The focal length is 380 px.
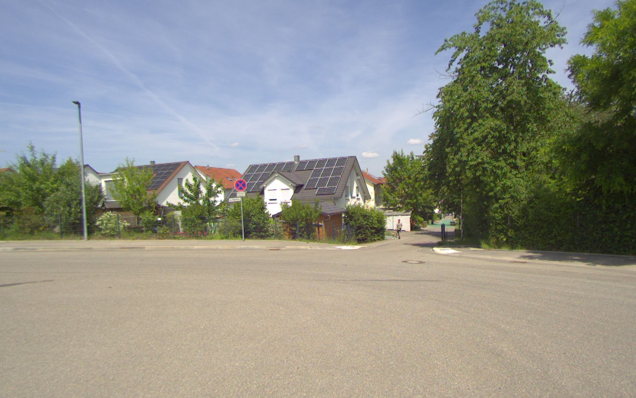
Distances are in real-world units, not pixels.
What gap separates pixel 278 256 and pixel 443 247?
8640mm

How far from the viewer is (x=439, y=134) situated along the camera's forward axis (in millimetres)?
19505

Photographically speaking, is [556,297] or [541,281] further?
[541,281]

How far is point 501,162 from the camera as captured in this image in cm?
1786

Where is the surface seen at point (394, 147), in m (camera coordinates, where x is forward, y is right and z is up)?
(55.76, 10.95, 7.00)

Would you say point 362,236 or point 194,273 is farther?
point 362,236

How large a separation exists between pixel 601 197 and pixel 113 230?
20.5m

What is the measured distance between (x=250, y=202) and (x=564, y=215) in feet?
45.6

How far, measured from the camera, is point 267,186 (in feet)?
121

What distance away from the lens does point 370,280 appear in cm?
882

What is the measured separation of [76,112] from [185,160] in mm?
29295

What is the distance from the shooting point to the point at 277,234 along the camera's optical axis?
19562mm

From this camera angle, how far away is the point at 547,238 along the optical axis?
15.4m

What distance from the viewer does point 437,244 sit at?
2042 centimetres

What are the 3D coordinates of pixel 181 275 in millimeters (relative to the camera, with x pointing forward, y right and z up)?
(8735, -3160, -1708)

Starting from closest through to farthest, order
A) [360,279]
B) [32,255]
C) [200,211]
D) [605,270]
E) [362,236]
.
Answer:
[360,279] → [605,270] → [32,255] → [200,211] → [362,236]

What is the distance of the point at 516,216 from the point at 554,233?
1.59 metres

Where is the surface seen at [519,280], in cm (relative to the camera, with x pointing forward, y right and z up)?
(925, 476, -185)

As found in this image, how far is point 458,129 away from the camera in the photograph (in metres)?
18.1

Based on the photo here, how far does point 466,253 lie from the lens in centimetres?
1513

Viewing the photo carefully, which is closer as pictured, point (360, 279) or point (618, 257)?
point (360, 279)

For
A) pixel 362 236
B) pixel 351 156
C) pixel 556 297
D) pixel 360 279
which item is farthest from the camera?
pixel 351 156

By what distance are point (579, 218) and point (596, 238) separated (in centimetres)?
87
